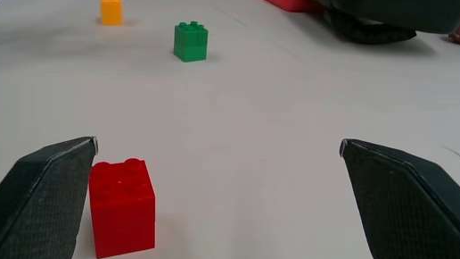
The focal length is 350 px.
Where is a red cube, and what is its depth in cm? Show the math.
Location: (122, 194)
Edges: (118, 164), (128, 252)
Span in the image = sqrt((128 - 118)^2 + (252 - 164)^2) = 89 px
True span: about 4.5 cm
Distance from the camera = focal length * true span / span in the image = 350 * 4.5 / 89 = 17.7 cm
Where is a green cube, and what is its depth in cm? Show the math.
Location: (191, 37)
Edges: (190, 23), (190, 61)
Span in the image = 61 - 23 = 38 px
True span: about 4.3 cm
Distance from the camera = focal length * true span / span in the image = 350 * 4.3 / 38 = 39.6 cm
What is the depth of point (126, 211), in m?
0.166
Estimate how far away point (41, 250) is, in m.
0.066
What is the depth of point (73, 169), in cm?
8.5
